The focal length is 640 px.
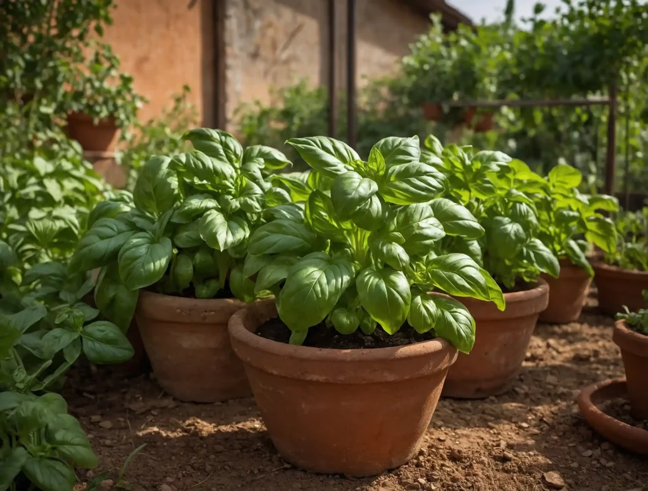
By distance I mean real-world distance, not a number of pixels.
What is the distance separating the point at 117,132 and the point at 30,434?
3933mm

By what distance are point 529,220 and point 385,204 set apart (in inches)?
30.4

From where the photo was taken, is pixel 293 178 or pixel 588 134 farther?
pixel 588 134

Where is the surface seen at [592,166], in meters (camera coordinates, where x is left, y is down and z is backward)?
(-2.27, -0.67, -5.45)

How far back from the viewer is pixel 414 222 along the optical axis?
5.80 ft

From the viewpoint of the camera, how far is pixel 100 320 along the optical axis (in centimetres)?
216

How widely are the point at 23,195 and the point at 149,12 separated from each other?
337 centimetres

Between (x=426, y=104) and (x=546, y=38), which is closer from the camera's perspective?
(x=546, y=38)

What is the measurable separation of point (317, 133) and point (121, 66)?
8.00ft

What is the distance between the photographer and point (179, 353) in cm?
217

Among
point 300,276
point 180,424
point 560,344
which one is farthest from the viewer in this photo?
point 560,344

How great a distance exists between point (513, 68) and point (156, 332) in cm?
378

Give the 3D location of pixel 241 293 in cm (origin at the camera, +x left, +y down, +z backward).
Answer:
(26, 15, -206)

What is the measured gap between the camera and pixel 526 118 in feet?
17.1

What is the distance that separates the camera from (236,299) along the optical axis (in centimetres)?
215

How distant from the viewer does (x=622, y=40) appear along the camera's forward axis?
418 cm

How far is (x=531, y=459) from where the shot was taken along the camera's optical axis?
185 centimetres

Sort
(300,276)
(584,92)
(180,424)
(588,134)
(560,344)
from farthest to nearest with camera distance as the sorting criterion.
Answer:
(588,134), (584,92), (560,344), (180,424), (300,276)

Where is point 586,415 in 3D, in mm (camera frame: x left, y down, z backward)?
(-807, 521, -1979)

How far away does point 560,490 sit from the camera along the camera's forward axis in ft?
5.58

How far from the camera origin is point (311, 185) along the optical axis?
1976mm

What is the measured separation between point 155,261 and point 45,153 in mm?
2297

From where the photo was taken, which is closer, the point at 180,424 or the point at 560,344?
the point at 180,424
